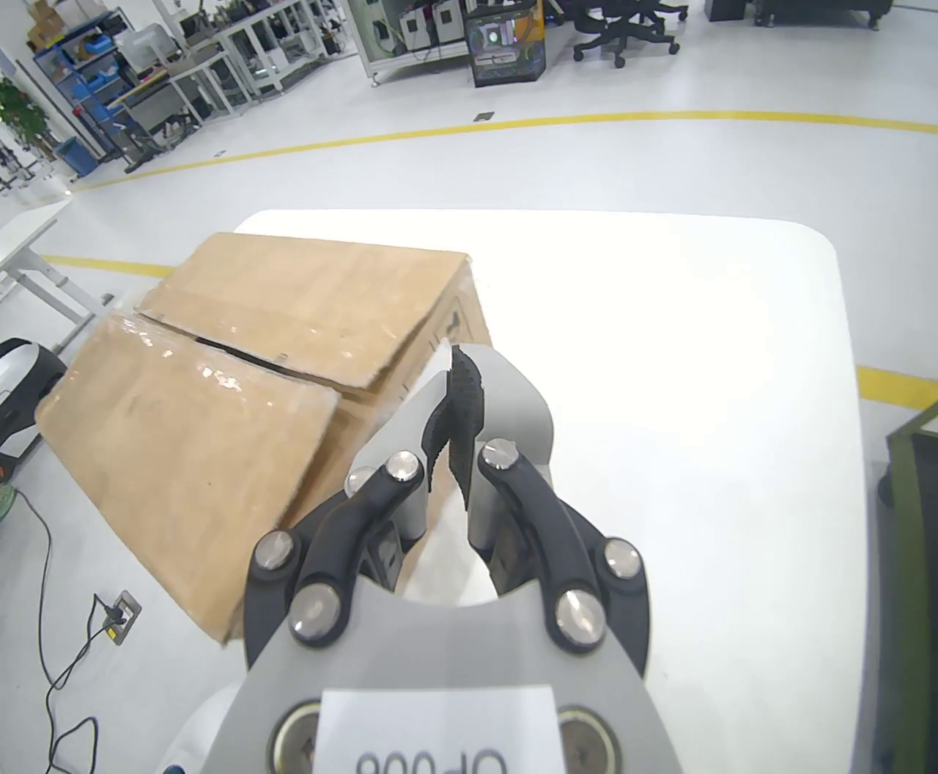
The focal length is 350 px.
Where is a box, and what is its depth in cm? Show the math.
Location: (207, 418)
Endpoints: (118, 534), (371, 245)
Apparent size = √((371 - 118)² + (534 - 245)²) = 384 px
Real size ≈ 23.6 cm
Depth = focal length × real size / apparent size = 350 × 23.6 / 384 = 21.5 cm
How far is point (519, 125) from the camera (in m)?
1.97
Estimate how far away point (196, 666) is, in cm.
85.8
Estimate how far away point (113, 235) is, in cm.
280.0
